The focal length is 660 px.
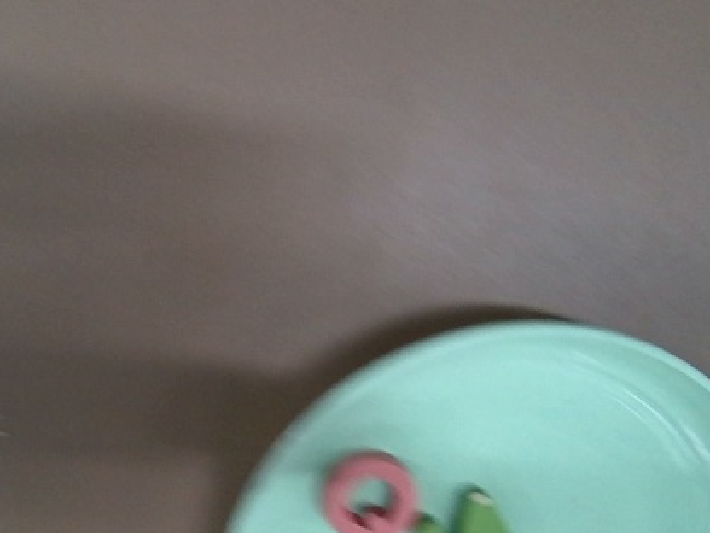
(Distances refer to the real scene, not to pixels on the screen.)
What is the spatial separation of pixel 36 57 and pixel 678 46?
20.5cm

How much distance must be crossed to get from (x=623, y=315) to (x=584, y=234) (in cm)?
3.2

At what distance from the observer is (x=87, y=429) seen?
0.218 meters

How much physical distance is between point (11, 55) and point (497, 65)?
0.504 ft

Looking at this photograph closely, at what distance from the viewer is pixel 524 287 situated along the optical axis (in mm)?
230

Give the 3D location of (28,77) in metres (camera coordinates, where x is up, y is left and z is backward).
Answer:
(0.059, 0.103, -0.205)

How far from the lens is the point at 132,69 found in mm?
209

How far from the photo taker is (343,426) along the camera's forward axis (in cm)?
21.8

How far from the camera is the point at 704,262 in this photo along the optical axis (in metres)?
0.236

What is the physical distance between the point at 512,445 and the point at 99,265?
15.4 cm

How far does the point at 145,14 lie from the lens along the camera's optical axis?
207mm

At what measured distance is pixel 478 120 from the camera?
0.731 feet

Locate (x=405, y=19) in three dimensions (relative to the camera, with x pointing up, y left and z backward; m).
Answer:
(0.077, -0.015, -0.217)

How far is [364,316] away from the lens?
0.225 m
